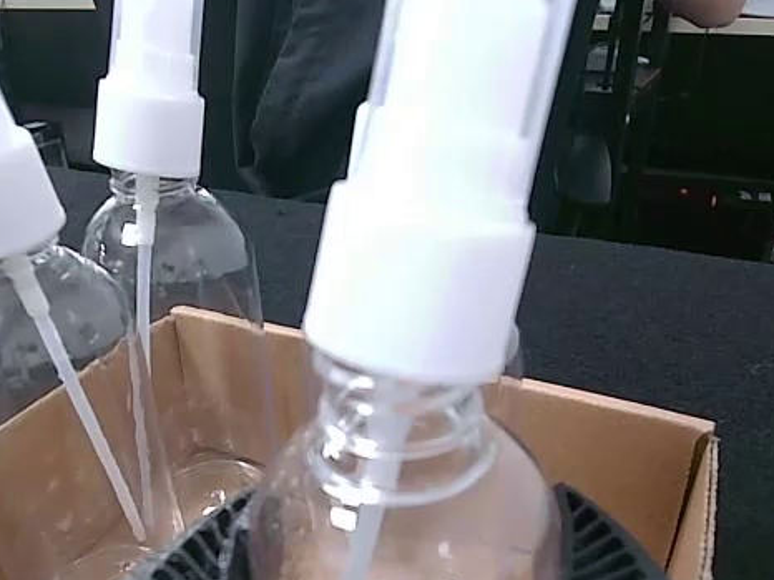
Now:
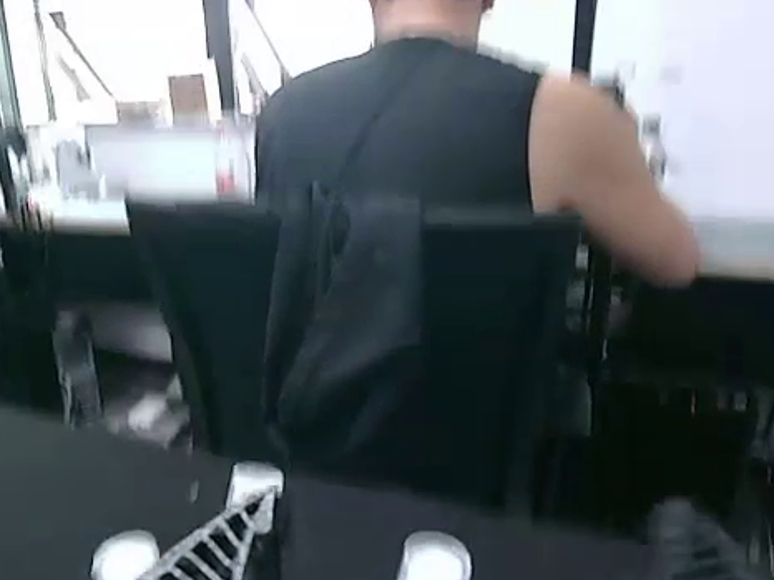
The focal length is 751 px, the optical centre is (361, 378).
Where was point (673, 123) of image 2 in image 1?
out of view
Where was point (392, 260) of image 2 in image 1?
out of view
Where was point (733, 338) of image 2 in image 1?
[768, 117]
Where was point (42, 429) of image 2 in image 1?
out of view
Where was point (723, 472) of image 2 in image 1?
hidden
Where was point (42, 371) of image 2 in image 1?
hidden
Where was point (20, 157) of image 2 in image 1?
out of view
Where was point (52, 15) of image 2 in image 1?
out of view
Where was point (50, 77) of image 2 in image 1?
out of view
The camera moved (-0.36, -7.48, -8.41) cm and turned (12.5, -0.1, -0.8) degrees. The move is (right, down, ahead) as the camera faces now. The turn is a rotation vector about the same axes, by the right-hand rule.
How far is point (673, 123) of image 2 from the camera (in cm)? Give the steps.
Same point in image 1: out of view, so can't triangulate
Depth by eye ~ 169.0 cm
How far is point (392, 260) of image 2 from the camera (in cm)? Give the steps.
Same point in image 1: out of view, so can't triangulate
Depth by eye ~ 63.5 cm
